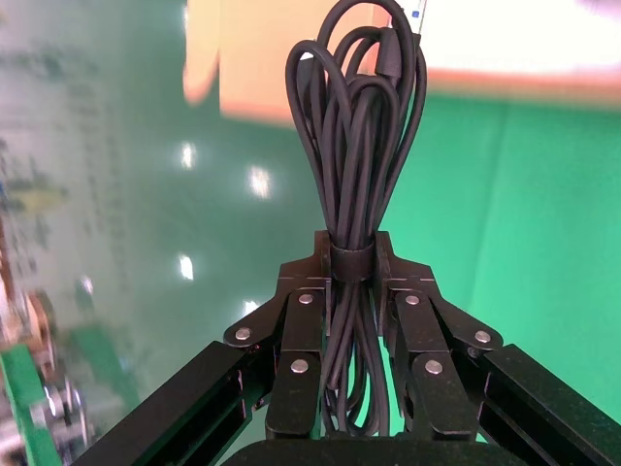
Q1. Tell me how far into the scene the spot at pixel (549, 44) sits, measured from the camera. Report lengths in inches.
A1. The depth is 10.1 in.

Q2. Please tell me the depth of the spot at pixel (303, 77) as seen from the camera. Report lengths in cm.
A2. It's 14.9 cm away.

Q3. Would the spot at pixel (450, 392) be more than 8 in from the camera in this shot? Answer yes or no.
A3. no

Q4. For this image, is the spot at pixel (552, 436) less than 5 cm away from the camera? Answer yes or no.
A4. no

